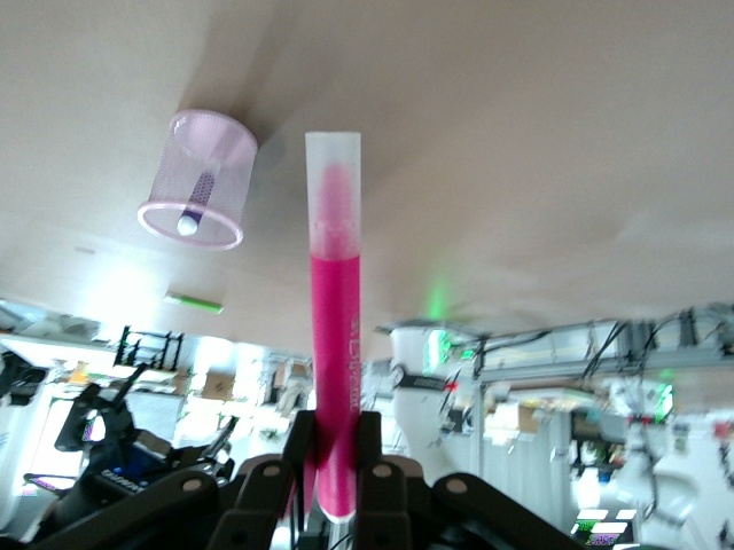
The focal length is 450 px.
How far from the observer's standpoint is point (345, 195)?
125 mm

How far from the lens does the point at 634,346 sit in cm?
93.7

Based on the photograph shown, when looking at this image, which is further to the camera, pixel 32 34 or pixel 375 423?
pixel 32 34

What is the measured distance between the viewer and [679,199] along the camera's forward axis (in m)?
0.463

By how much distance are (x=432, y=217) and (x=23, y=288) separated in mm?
1095

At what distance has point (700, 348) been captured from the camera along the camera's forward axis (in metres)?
0.847

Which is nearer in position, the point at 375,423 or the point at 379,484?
the point at 379,484

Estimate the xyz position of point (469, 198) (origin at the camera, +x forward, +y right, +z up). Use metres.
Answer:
(0.502, 0.113, 0.088)

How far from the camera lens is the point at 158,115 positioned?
0.412 metres

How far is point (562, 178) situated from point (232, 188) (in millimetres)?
322

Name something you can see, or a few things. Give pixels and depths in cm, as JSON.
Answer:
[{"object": "holder", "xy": [207, 160], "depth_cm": 38.3}]

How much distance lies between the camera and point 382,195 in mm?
512

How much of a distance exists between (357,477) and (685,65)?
35.3cm

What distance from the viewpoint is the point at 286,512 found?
104mm

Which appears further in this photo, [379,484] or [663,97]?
[663,97]

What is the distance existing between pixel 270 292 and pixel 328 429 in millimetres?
803

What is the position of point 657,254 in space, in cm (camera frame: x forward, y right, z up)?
(59.0, 38.6, 2.9)

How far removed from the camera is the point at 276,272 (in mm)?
800
